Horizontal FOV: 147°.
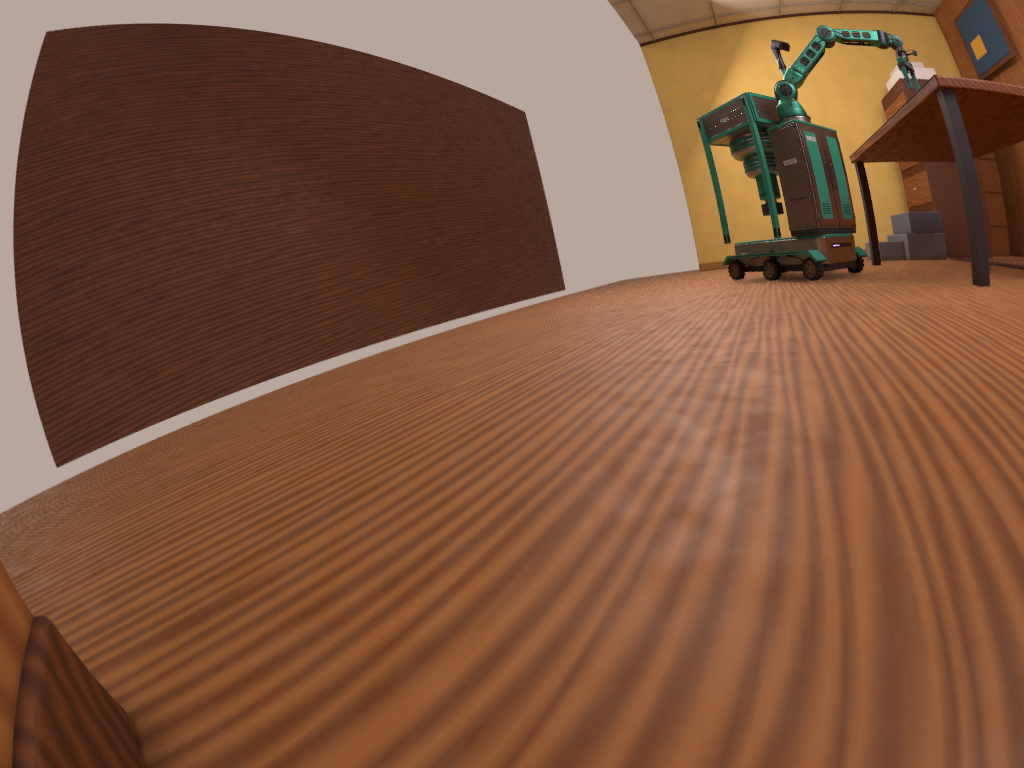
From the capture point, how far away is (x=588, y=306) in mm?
2051

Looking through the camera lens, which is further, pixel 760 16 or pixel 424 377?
pixel 760 16

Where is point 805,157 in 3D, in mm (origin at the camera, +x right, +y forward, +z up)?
(1336, 1260, 1031)

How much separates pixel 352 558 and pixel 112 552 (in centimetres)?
40.4

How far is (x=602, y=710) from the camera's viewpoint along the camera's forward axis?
0.418 feet

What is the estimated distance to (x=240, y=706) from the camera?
5.22 inches

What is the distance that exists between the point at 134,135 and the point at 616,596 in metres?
3.039

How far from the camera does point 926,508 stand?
151 mm

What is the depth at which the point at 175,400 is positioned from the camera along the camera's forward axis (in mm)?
1697

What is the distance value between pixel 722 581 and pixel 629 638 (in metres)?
0.063

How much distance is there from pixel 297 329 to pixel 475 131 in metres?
3.191

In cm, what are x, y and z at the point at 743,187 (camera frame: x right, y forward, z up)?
(252.0, 347.1, 213.9)

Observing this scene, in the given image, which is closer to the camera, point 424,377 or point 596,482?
point 596,482

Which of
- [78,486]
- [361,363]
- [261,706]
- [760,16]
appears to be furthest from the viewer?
[760,16]

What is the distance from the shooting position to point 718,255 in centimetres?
389.4

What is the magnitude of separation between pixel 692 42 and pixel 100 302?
5.820 metres

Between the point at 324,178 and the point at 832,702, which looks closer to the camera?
the point at 832,702

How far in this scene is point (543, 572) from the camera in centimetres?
23.1

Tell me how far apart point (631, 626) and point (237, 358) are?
2.566 m

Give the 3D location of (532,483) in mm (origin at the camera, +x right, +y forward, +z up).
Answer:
(18, 351, -89)

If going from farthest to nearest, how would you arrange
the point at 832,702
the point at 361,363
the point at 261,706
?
the point at 361,363 > the point at 261,706 > the point at 832,702

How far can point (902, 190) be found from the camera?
2394 millimetres

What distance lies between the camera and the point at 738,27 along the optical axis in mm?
2691
